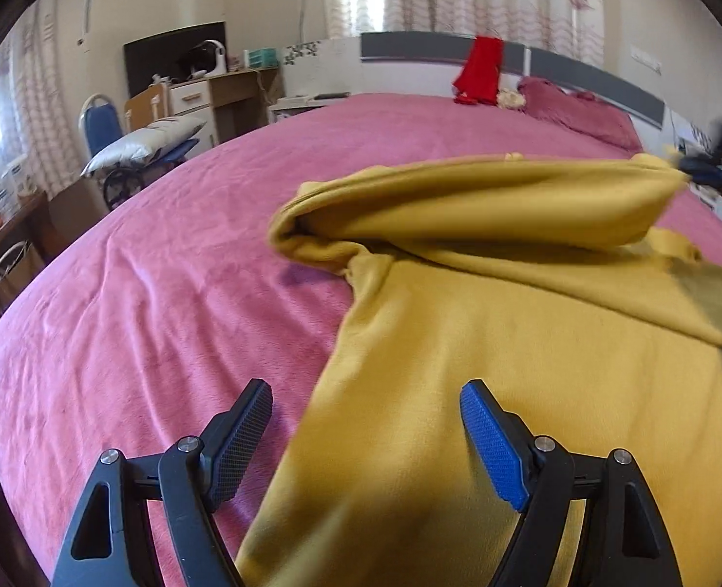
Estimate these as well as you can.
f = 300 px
Q: Find the pink bed and give the pixel.
A: (x=170, y=303)
Q: At which pixel can you see any garment, and how far away, in cm?
A: (x=560, y=370), 11 centimeters
